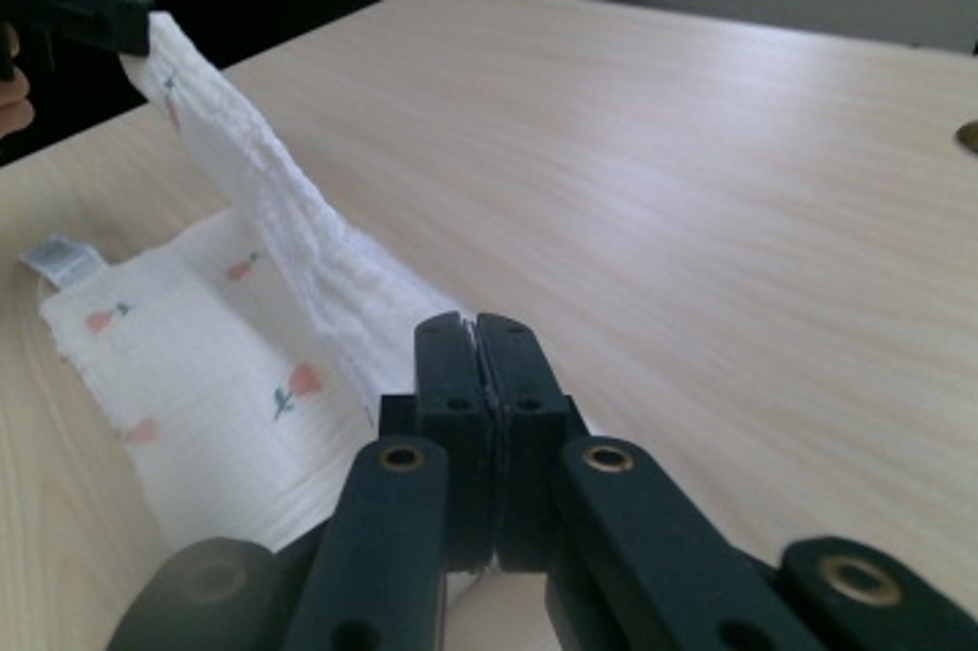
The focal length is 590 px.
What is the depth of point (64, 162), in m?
0.488
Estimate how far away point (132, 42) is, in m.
0.260
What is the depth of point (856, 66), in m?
0.359
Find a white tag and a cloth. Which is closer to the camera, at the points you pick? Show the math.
White tag: at (66, 260), depth ~ 37.2 cm
Cloth: at (235, 336), depth ~ 28.5 cm
Compare the depths: 28.5 < 37.2
Answer: cloth
